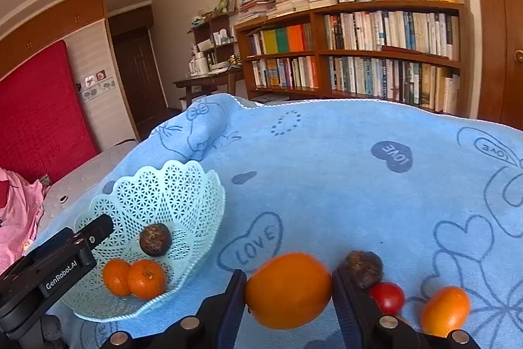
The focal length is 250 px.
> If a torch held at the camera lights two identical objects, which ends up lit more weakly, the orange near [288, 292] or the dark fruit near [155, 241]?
the dark fruit
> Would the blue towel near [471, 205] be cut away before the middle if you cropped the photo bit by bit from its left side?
no
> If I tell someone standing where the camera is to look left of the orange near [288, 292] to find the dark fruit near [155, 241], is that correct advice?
yes
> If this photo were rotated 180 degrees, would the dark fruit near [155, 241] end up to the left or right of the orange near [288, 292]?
right
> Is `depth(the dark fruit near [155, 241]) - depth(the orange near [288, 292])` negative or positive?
positive
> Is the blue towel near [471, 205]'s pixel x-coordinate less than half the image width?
no
